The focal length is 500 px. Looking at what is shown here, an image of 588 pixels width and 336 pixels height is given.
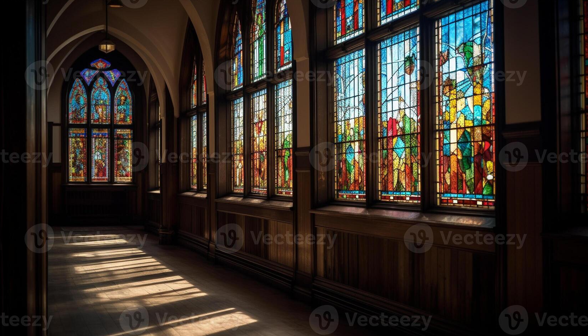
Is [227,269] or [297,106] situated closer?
[297,106]

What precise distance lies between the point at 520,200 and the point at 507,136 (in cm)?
41

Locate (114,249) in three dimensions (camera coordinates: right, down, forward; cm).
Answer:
(-338, 154, 935)

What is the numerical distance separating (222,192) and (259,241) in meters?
1.62

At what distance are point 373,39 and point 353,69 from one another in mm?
452

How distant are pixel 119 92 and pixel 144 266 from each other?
811 cm

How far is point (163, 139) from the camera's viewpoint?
35.7 feet

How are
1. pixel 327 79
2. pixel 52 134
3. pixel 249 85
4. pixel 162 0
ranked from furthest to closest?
pixel 52 134, pixel 162 0, pixel 249 85, pixel 327 79

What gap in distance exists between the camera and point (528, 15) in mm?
3035

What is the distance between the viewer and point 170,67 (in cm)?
989

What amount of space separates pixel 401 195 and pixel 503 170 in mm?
1177

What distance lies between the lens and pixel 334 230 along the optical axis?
4.85 meters

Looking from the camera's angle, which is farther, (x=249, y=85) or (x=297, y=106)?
(x=249, y=85)

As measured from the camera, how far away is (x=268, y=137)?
6389 millimetres

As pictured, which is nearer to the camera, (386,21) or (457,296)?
(457,296)

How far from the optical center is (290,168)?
6004 mm

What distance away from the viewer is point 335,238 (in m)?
4.86

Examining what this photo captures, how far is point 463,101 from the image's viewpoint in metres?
3.66

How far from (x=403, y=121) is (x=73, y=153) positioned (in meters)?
12.0

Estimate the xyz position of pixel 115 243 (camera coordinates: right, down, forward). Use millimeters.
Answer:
(-3655, 1555, 10197)

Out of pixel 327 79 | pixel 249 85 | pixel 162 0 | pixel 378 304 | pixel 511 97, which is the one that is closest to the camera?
pixel 511 97

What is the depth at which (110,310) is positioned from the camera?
198 inches

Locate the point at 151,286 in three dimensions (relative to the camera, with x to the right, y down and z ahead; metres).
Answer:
(-1.75, 1.46, 6.12)
